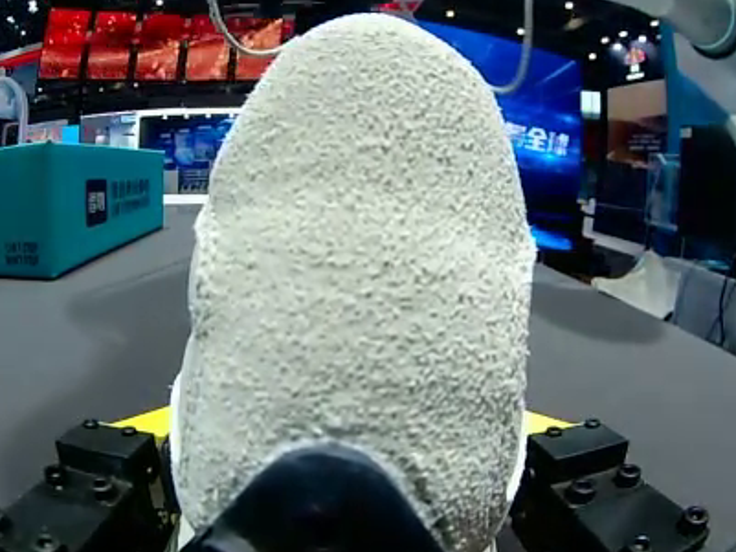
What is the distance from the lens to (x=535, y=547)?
6.8 cm

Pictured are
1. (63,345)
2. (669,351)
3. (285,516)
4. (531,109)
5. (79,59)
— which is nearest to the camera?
(285,516)

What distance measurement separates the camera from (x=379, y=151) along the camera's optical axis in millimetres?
64

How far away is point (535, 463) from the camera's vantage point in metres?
0.075

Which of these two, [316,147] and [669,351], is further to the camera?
[669,351]

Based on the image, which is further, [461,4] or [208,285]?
[461,4]

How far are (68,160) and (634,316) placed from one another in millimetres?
604

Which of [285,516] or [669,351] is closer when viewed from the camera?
[285,516]

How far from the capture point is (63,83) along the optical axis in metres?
4.041

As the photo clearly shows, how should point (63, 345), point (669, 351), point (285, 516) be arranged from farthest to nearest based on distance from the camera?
point (669, 351), point (63, 345), point (285, 516)

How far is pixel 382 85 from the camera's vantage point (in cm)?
6.5

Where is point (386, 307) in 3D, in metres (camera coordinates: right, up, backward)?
(0.003, -0.005, -0.060)

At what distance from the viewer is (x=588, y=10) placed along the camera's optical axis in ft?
12.789

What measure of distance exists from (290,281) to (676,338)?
0.359 meters

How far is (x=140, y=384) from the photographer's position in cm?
16.9

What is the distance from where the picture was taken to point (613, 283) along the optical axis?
175.9cm

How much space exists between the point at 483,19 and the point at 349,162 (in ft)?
19.753

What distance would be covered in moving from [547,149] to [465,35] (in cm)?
108.5

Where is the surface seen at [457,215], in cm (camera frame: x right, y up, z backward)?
(1.5, 1.0, -6.5)

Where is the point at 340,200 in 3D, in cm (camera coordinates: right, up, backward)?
(-0.5, 1.2, -6.3)

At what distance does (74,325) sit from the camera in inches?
8.62

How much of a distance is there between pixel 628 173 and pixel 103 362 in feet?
17.948

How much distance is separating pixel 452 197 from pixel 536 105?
2997 millimetres
